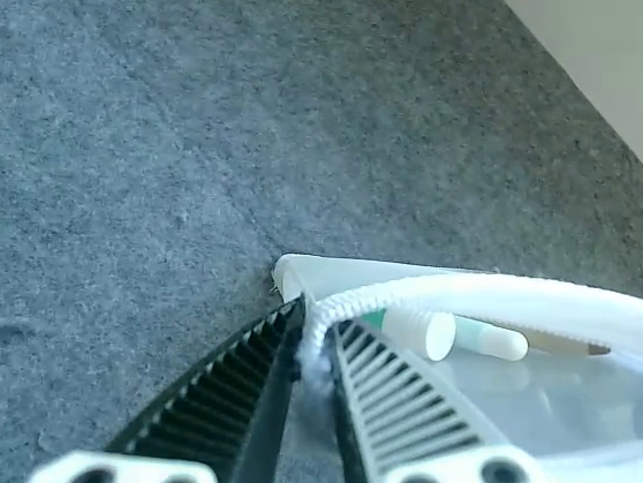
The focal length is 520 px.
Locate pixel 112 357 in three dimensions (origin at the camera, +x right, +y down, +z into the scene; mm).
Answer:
(-113, 63, 283)

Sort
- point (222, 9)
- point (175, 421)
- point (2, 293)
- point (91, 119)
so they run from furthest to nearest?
1. point (222, 9)
2. point (91, 119)
3. point (2, 293)
4. point (175, 421)

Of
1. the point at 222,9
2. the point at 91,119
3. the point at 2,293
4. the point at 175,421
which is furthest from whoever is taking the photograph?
the point at 222,9

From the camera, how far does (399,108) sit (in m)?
0.397

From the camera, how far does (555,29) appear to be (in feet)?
1.412

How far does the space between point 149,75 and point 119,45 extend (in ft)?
0.095

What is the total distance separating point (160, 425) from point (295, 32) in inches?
14.15

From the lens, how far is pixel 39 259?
29.1 cm

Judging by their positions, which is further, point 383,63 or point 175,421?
point 383,63

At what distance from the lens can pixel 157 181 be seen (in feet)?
1.068

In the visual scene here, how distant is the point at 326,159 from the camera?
36.4 centimetres

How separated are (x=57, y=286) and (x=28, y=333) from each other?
1.10 inches

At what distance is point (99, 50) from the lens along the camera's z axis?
0.345m

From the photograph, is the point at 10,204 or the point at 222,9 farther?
the point at 222,9

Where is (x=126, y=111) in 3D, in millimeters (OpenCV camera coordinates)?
(-126, -84, 336)

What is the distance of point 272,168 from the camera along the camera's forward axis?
1.149ft

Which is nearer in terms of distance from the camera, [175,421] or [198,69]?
[175,421]

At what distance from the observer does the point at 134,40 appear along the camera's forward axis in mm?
355

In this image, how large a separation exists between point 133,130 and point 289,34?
5.61 inches

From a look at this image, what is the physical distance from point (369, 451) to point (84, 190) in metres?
0.279

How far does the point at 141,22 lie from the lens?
36.2 cm

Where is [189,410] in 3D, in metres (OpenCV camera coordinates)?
(-0.024, 0.030, 0.094)

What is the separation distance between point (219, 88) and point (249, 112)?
0.027 metres
